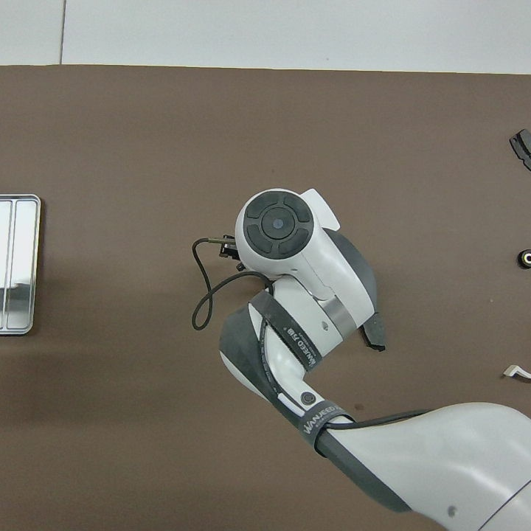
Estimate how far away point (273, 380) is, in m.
0.495
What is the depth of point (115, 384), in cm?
85.1
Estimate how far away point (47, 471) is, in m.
0.821
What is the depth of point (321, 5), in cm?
96.0
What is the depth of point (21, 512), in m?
0.813
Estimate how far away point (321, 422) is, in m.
0.456
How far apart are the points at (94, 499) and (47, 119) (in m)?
0.660
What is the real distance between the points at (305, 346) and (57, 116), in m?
0.679
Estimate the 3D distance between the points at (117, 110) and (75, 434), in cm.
56.9
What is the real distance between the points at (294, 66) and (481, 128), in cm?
36.0
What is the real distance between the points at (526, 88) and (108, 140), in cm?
76.7
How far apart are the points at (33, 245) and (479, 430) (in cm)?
75.8
